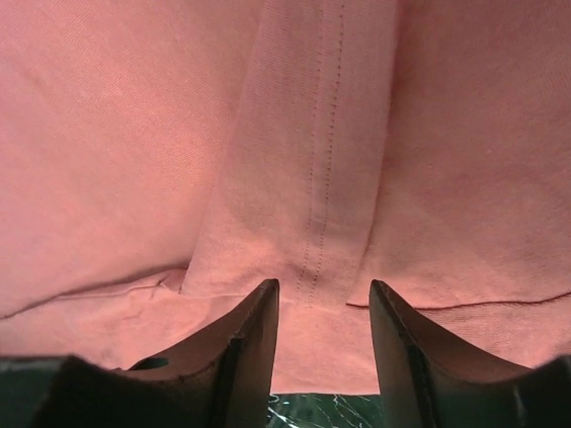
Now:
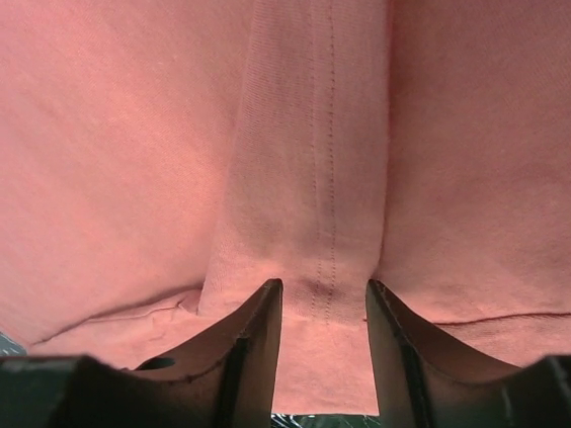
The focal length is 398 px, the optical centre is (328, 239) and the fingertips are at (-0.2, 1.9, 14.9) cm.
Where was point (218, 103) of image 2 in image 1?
[218, 87]
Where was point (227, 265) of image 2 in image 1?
[216, 246]
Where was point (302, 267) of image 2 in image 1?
[290, 252]
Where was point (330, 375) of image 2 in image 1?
[308, 356]
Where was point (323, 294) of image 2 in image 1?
[308, 279]
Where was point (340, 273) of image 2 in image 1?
[327, 260]
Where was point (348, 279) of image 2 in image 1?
[334, 266]
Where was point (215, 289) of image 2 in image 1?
[202, 269]
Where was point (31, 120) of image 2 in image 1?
[16, 90]
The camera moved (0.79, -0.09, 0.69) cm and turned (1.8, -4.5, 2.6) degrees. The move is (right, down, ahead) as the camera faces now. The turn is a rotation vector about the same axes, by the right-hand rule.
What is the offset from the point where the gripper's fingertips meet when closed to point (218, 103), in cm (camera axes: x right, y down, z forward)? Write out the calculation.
Same point in image 1: (218, 87)
Lens distortion: small
Without the rotation = (218, 87) rotated by (-1.8, 4.5, -2.6) degrees = (246, 108)
Parallax in x = 246 - 218 = 28 px
Pixels from centre = 246 - 328 = -82 px
Depth = (focal length * move right - pixels from centre * move ahead) / parallax = (398 * 0.79 - (-82) * 0.69) / 28 = (314.42 - (-56.58)) / 28 = 371 / 28 = 13.2 cm
Right of the camera = (x - centre x) * depth / focal length = (218 - 328) * 13.2 / 398 = -3.6 cm
Down from the camera = (y - centre y) * depth / focal length = (103 - 239) * 13.2 / 398 = -4.5 cm
From the fingertips = (right, down, depth) - fingertips = (-3.6, -4.5, 13.2) - (-0.2, 1.9, 14.9) = (-3.4, -6.4, -1.7) cm
Between the fingers? no
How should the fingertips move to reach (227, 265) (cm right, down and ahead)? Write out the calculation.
Same point in image 1: (216, 246)
Lens distortion: small
Without the rotation = (216, 246) rotated by (-1.8, 4.5, -2.6) degrees = (250, 263)
Parallax in x = 250 - 227 = 23 px
Pixels from centre = 250 - 328 = -78 px
Depth = (focal length * move right - pixels from centre * move ahead) / parallax = (398 * 0.79 - (-78) * 0.69) / 23 = (314.42 - (-53.82)) / 23 = 368.24 / 23 = 16.0 cm
Right of the camera = (x - centre x) * depth / focal length = (227 - 328) * 16.0 / 398 = -4.1 cm
Down from the camera = (y - centre y) * depth / focal length = (265 - 239) * 16.0 / 398 = 1.0 cm
From the fingertips = (right, down, depth) - fingertips = (-4.1, 1.0, 16.0) - (-0.2, 1.9, 14.9) = (-3.9, -0.9, 1.1) cm
Between the fingers? maybe
